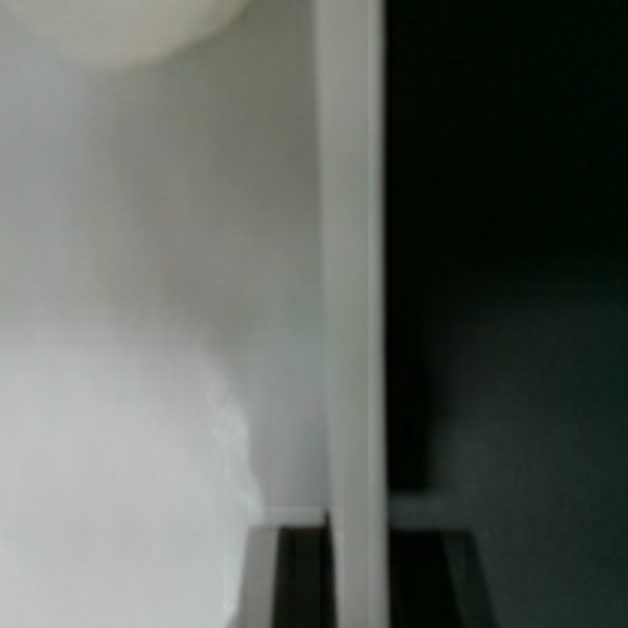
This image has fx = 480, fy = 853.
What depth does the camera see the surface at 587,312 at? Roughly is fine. The distance from the camera to the surface at 587,312 is 0.08m.
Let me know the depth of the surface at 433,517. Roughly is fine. Relative to the camera, the surface at 433,517 sits at a depth of 0.09m.
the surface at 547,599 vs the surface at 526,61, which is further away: Of the surface at 547,599 and the surface at 526,61, the one farther from the camera is the surface at 547,599.
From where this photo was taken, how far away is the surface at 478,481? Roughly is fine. In camera coordinates, the surface at 478,481 has a depth of 0.09m.
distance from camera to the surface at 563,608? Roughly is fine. From the look of it, the surface at 563,608 is 0.10m from the camera.
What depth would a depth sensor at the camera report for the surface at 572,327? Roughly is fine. The z-distance from the camera to the surface at 572,327 is 0.08m.
